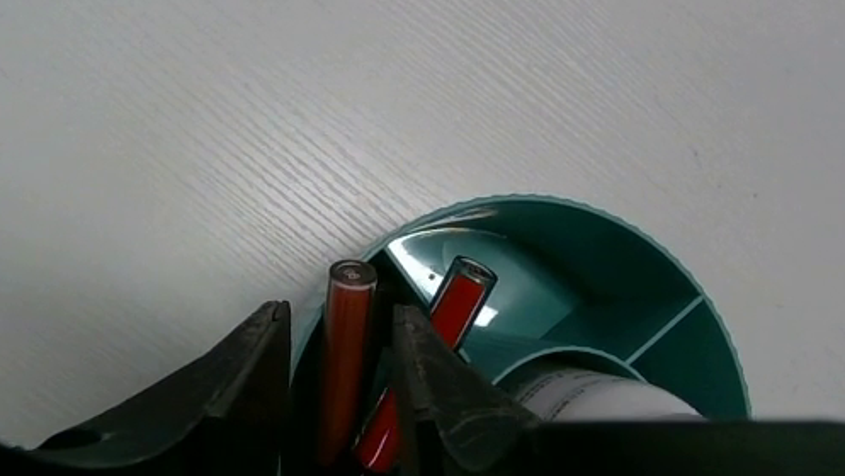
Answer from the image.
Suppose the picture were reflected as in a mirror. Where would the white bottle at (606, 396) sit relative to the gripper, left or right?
left
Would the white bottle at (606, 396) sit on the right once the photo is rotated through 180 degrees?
no
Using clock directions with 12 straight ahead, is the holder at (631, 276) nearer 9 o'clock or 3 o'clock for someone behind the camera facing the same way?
3 o'clock
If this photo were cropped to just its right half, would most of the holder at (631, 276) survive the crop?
yes
